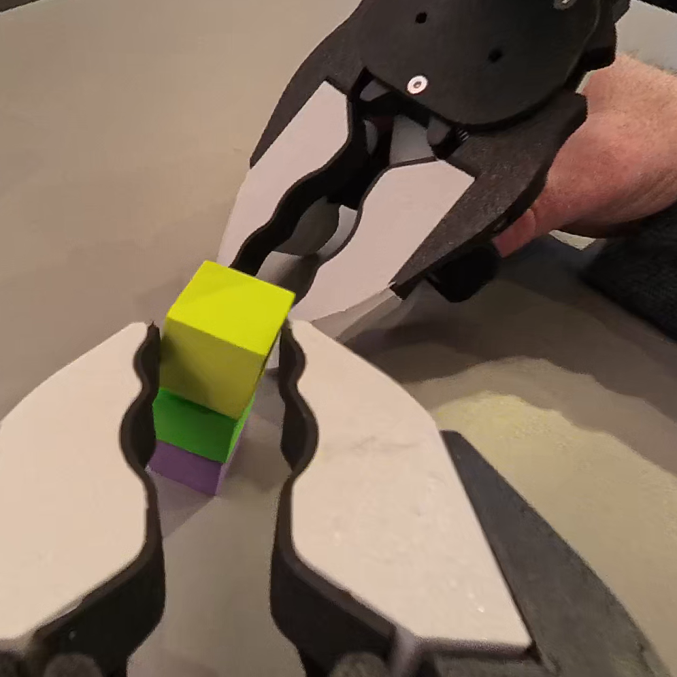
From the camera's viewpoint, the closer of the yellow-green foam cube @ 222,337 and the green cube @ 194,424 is the yellow-green foam cube.
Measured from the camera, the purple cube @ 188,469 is 16 centimetres away.
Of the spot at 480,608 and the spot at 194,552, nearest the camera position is the spot at 480,608.
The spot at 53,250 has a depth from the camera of 23 centimetres.
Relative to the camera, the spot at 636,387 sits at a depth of 26 centimetres.
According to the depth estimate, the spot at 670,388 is 26 centimetres from the camera.
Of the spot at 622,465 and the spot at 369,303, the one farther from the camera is the spot at 622,465.
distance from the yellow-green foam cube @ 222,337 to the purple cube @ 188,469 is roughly 6 centimetres
